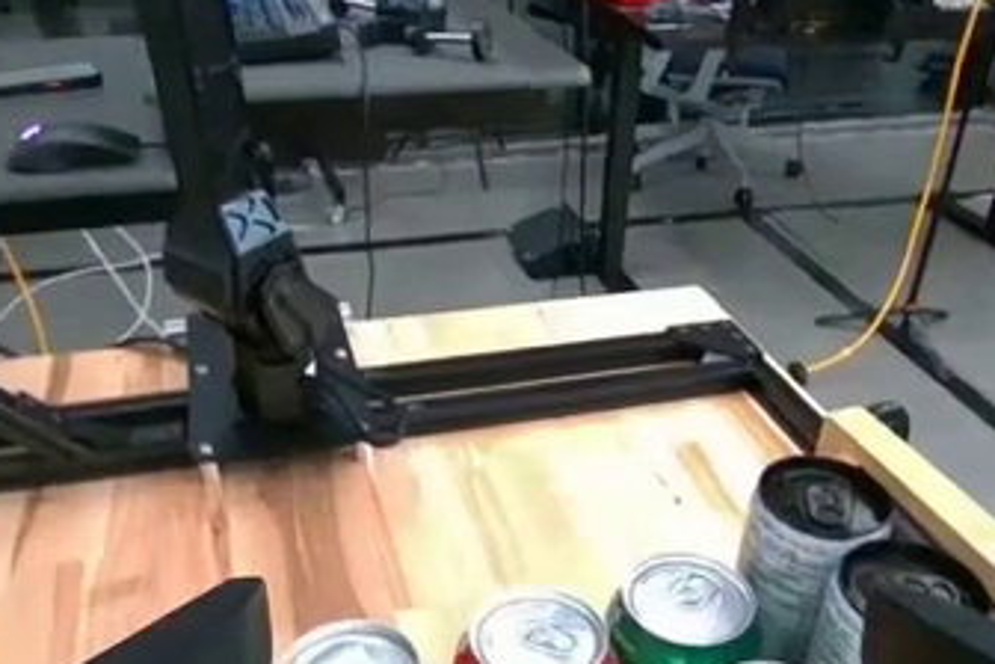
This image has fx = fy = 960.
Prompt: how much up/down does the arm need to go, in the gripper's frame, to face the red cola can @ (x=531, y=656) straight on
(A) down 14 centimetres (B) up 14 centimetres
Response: A

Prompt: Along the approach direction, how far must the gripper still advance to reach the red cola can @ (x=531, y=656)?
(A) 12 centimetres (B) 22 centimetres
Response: B

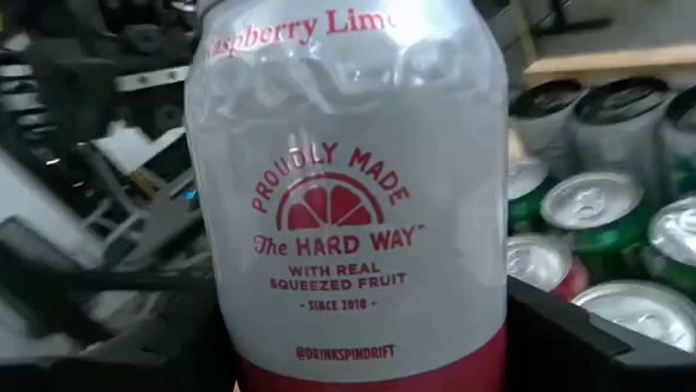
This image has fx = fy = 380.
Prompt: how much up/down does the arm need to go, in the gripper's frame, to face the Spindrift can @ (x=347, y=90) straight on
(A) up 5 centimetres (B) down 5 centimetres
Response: A

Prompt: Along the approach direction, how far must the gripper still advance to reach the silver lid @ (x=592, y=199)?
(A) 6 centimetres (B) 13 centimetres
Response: B

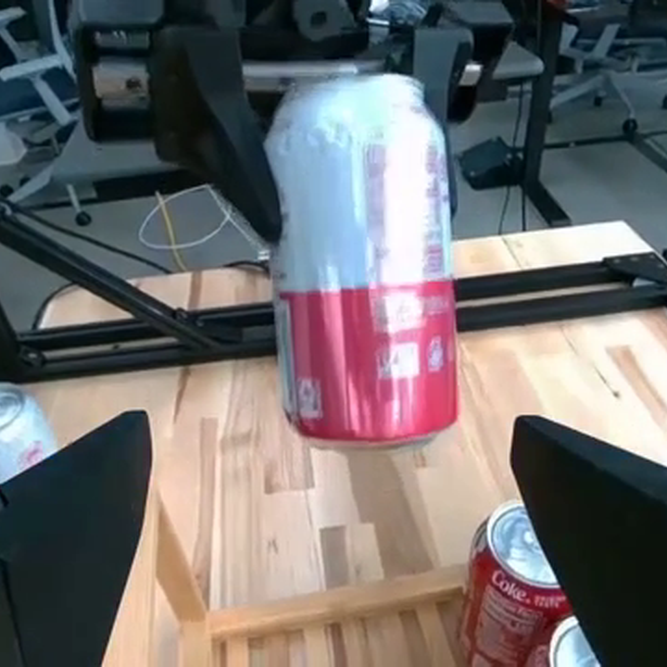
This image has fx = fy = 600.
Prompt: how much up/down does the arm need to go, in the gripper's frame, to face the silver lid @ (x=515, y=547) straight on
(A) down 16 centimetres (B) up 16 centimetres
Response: A

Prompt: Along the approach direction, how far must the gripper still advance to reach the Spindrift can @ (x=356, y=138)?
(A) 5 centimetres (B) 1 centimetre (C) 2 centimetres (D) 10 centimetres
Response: D

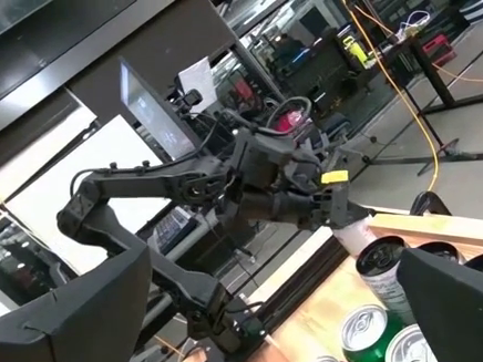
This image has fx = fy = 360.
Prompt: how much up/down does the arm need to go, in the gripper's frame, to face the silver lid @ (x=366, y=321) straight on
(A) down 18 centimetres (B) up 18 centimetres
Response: A

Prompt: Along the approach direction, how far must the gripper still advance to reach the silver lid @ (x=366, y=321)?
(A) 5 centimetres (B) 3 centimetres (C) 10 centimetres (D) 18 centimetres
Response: D

